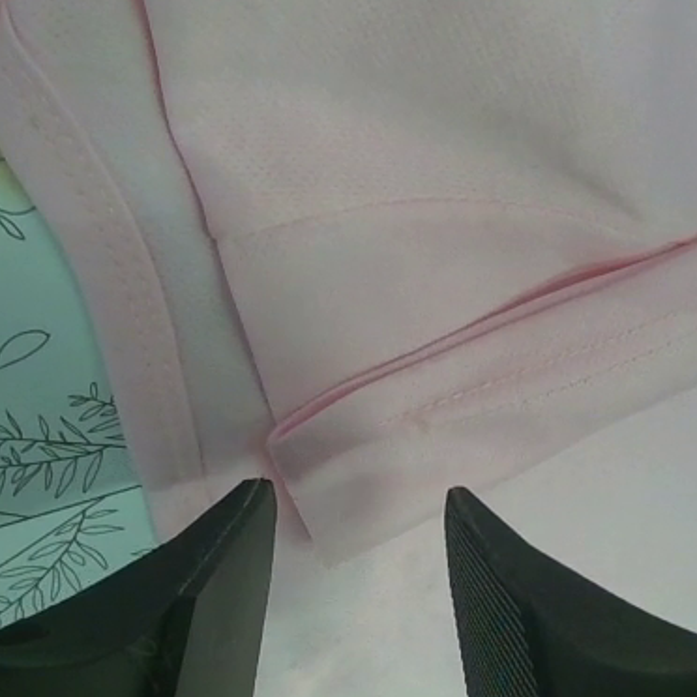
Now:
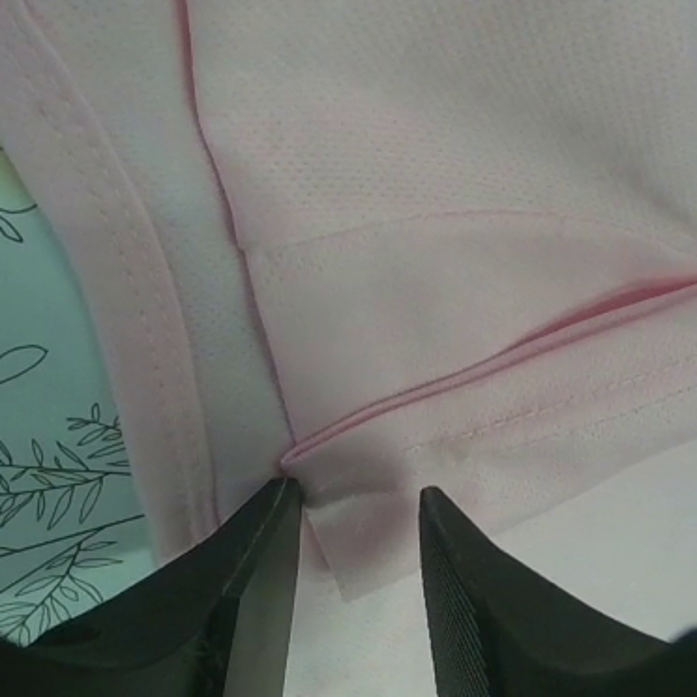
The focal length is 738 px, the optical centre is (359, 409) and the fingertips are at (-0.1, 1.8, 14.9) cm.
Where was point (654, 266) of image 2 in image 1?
[598, 247]
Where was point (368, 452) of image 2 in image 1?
[342, 427]
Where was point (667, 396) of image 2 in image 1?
[614, 366]
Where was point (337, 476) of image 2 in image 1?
[315, 450]
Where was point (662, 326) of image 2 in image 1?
[605, 302]
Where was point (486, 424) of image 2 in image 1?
[445, 396]
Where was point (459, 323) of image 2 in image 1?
[420, 302]
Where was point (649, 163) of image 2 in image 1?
[575, 151]
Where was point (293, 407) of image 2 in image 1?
[270, 385]
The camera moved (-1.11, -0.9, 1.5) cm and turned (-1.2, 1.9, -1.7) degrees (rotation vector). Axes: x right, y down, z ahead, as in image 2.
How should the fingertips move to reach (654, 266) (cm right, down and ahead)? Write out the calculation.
In image 1: (598, 247)
Lens distortion: small
Without the rotation = (598, 247) rotated by (1.2, -1.9, 1.7) degrees = (577, 239)
Disparity in x = 577 - 654 = -77 px
Pixels from centre = 577 - 359 = 218 px
Depth = (focal length × move right - pixels from centre × move ahead) / disparity = (738 × (-1.11) - 218 × 1.5) / (-77) = (-819.18 - 327) / (-77) = -1146.18 / (-77) = 14.9 cm
Right of the camera = (x - centre x) × depth / focal length = (654 - 359) × 14.9 / 738 = 6.0 cm
Down from the camera = (y - centre y) × depth / focal length = (266 - 409) × 14.9 / 738 = -2.9 cm
From the fingertips = (right, down, depth) - fingertips = (6.0, -2.9, 14.9) - (-0.1, 1.8, 14.9) = (6.1, -4.7, 0.0) cm
If I closed now, would that point be between the fingertips? no
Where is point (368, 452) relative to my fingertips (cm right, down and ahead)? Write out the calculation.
In image 1: (342, 427)
Lens distortion: small
Without the rotation = (342, 427) rotated by (1.2, -1.9, 1.7) degrees = (317, 411)
Disparity in x = 317 - 368 = -51 px
Pixels from centre = 317 - 359 = -42 px
Depth = (focal length × move right - pixels from centre × move ahead) / disparity = (738 × (-1.11) - (-42) × 1.5) / (-51) = (-819.18 - (-63)) / (-51) = -756.18 / (-51) = 14.8 cm
Right of the camera = (x - centre x) × depth / focal length = (368 - 359) × 14.8 / 738 = 0.2 cm
Down from the camera = (y - centre y) × depth / focal length = (452 - 409) × 14.8 / 738 = 0.9 cm
From the fingertips = (right, down, depth) - fingertips = (0.2, 0.9, 14.8) - (-0.1, 1.8, 14.9) = (0.3, -0.9, -0.1) cm
If I closed now, would that point be between the fingertips? maybe
